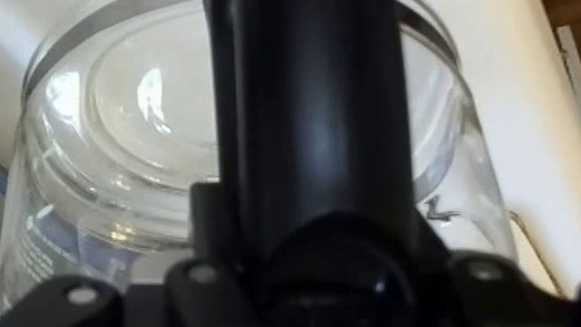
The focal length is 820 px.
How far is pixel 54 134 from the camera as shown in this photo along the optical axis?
207 mm

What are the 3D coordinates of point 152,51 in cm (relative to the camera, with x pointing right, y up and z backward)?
(-3.6, 2.9, -20.8)

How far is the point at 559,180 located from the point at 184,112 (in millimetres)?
358

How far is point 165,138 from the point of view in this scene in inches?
8.10

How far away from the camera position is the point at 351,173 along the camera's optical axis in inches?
5.28

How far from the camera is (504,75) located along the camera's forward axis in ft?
1.428

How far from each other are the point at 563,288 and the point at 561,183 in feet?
0.458

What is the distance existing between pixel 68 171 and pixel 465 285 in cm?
11.1

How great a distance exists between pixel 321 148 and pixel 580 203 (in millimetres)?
440

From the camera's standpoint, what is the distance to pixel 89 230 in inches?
7.83

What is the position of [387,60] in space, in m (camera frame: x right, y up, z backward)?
(0.016, 0.017, -0.142)

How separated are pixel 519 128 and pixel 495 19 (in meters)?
0.089

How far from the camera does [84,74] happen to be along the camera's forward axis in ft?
0.683

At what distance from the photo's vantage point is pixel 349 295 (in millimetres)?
134

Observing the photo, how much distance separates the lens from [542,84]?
448 millimetres

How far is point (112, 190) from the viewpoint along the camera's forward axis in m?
0.202

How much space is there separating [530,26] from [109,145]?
0.272 m

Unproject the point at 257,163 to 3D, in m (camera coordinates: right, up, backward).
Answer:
(-0.006, 0.000, -0.137)
